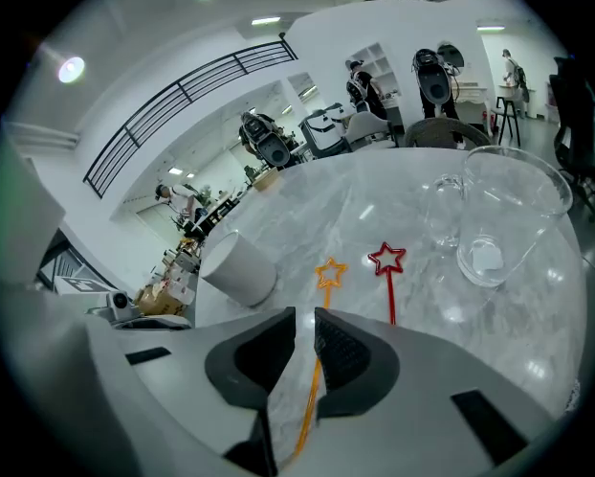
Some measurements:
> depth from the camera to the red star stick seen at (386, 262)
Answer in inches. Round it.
6 inches
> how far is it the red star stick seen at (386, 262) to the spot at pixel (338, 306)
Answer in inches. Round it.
3 inches
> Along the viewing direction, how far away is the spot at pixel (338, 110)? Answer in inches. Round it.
110 inches
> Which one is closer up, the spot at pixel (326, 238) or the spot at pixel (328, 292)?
the spot at pixel (328, 292)
